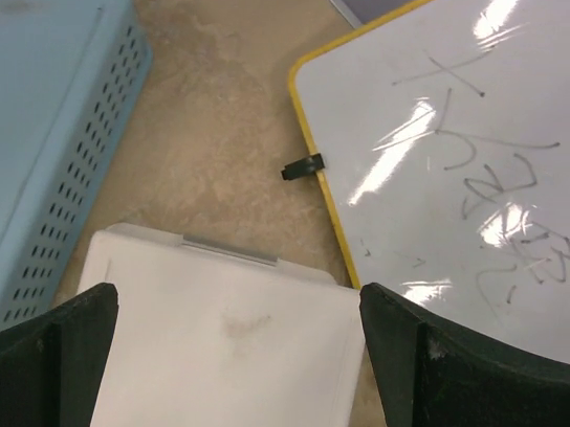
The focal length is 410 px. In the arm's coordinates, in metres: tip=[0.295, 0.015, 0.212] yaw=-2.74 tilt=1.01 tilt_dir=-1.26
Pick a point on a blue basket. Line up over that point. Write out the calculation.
Blue basket: pixel (21, 86)
Going straight down, the gripper lands at: (214, 294)
Gap right in the image ≈ -0.119 m
Gap up in the image ≈ 0.126 m
Image right, in the arm's axes = (cos(yaw), sin(yaw)) = (cos(-2.74), sin(-2.74)) = (-0.920, -0.391)
Image up, in the arm's axes = (-sin(yaw), cos(yaw)) = (0.391, -0.920)
Move = gap right × image right + gap up × image up = -0.119 × (-0.920, -0.391) + 0.126 × (0.391, -0.920) = (0.159, -0.069) m
New position = tip + move = (0.295, 0.015) + (0.159, -0.069) = (0.454, -0.054) m
Distance to move = √(0.159² + (-0.069)²) = 0.173 m
Lined up already (within 0.02 m)? 0.173 ≥ 0.02, so no
